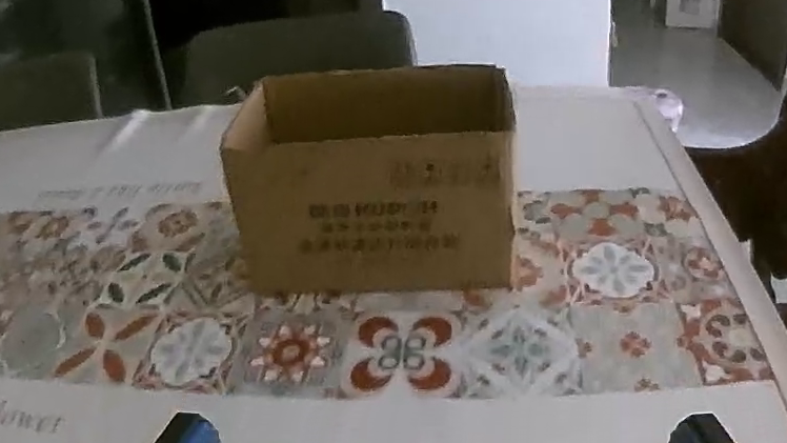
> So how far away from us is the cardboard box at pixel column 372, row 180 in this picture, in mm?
488
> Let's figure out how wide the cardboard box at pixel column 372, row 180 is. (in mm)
224
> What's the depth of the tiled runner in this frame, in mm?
530
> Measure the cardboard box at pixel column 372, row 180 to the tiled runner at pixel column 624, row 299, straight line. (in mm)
230
